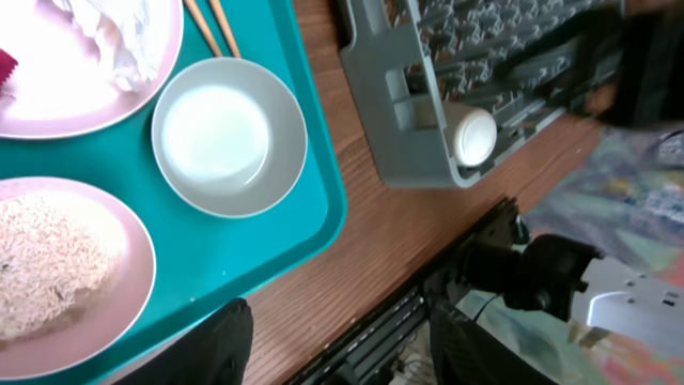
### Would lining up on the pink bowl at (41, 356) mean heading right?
No.

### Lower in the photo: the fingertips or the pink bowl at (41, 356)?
The pink bowl at (41, 356).

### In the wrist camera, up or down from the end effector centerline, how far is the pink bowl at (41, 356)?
121mm down.

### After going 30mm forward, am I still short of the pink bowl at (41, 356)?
Yes.

